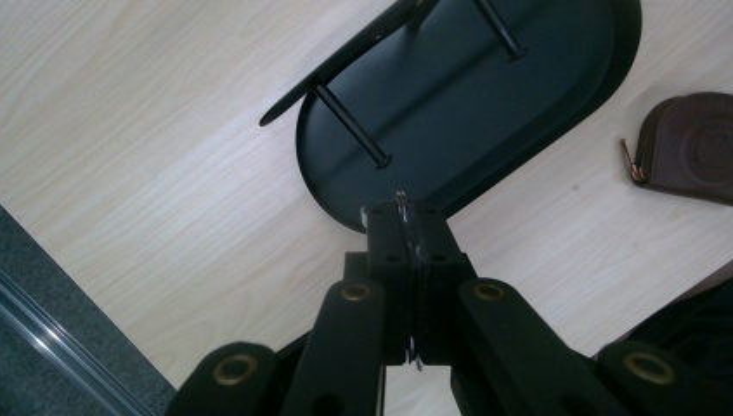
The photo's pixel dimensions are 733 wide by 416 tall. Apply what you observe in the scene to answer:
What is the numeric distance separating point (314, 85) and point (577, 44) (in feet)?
0.910

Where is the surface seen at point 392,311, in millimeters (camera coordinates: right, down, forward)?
(6, 22, 81)

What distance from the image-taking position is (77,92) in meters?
0.302

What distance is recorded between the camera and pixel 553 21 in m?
0.309

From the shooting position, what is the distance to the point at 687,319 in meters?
0.403

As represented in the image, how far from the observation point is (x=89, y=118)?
305 millimetres

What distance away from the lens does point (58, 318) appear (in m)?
1.006

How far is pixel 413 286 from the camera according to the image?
0.268 feet

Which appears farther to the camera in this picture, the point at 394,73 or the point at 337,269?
the point at 337,269

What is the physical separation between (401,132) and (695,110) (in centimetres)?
23.9

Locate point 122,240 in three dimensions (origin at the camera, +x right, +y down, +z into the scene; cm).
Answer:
(-21.1, 2.8, 32.2)

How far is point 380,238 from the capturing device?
0.297 ft

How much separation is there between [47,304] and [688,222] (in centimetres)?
134.7

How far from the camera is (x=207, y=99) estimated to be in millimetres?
308

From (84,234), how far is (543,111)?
1.339ft

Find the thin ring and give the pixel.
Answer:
[401,201]

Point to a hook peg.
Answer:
(349, 125)
